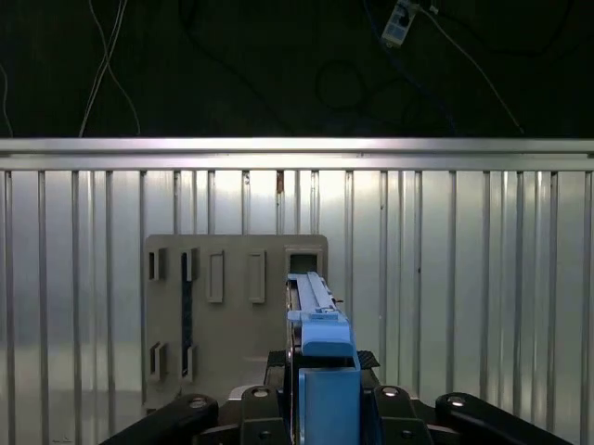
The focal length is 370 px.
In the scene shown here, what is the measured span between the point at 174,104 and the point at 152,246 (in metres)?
0.973

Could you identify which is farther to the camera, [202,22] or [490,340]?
[202,22]

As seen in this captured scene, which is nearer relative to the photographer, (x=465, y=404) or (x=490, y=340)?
(x=465, y=404)

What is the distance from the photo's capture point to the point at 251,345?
41.9 centimetres

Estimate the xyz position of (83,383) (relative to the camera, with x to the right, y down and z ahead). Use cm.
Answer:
(-24.8, 18.5, 42.9)

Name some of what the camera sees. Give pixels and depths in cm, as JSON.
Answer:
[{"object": "tray", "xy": [233, 314], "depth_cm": 41.8}, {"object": "disk", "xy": [312, 296], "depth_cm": 18.2}]

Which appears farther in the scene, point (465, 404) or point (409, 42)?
point (409, 42)

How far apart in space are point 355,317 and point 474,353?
0.147 metres

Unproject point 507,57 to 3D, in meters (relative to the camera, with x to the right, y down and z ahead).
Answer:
(0.726, -0.580, 1.245)

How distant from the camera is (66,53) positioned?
4.102 feet

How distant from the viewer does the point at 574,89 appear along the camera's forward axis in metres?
1.250

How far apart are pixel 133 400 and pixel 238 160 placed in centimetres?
30.9

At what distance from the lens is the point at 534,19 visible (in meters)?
1.244

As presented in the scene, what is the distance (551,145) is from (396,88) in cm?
90.7

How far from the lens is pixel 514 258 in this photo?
1.389ft

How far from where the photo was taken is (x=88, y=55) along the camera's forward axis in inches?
49.19

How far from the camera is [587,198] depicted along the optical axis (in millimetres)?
422

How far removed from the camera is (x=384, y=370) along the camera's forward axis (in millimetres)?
427
